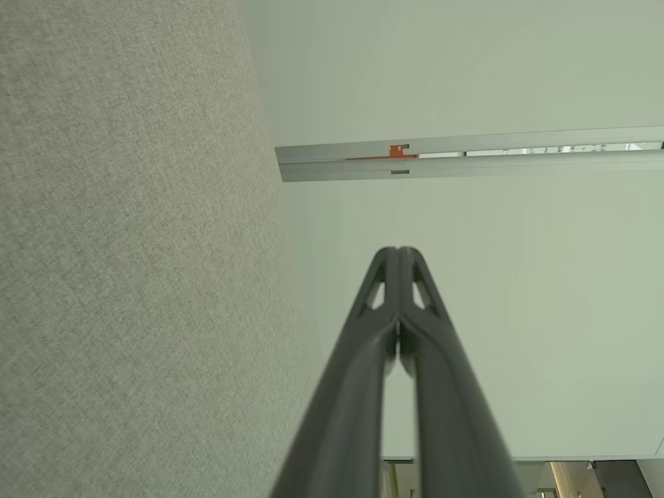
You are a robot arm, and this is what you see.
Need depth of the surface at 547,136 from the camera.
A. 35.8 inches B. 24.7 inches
B.
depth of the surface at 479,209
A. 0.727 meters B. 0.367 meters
A.
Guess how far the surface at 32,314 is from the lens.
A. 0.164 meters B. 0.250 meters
A.
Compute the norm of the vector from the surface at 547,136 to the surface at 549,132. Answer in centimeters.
0.7 centimeters
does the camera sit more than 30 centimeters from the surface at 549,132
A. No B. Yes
B.
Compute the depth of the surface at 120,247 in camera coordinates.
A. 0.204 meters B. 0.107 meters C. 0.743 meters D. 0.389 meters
A.
